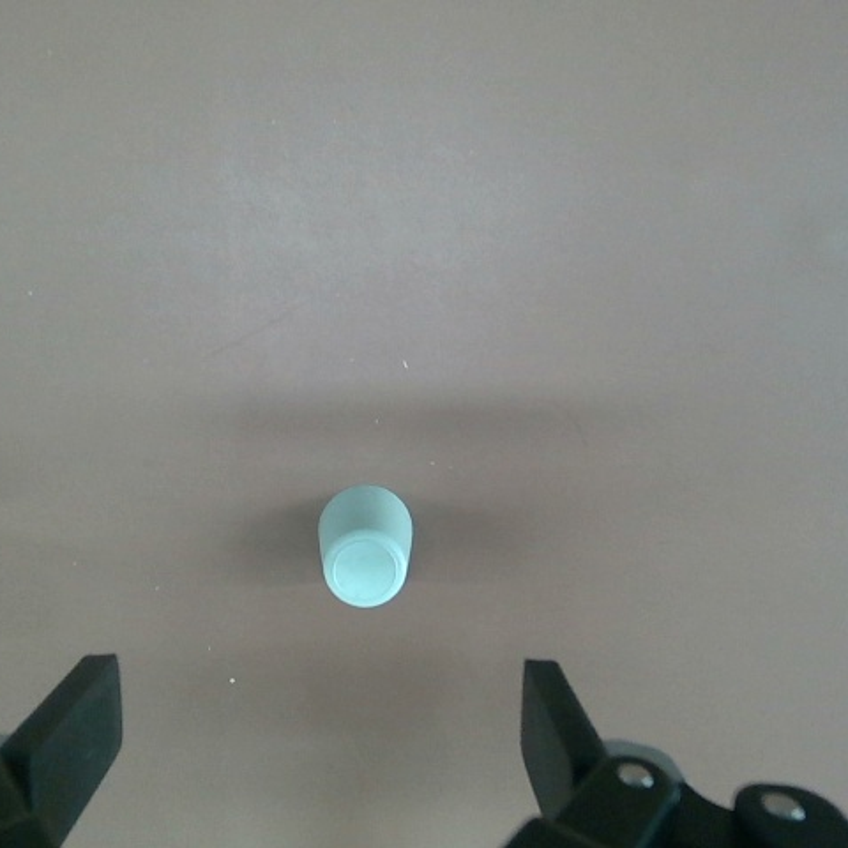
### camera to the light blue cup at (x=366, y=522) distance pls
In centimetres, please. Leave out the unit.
47.3

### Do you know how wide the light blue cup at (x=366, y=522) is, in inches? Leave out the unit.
2.5

